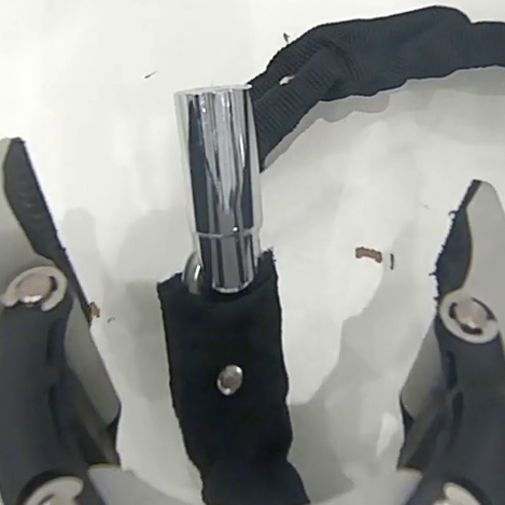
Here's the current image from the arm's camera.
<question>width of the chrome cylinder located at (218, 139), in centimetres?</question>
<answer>1.6 centimetres</answer>
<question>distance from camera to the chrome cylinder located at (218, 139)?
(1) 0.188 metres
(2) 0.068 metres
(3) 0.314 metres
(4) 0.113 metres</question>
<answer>4</answer>
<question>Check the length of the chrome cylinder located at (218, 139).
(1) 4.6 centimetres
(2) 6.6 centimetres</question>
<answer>1</answer>
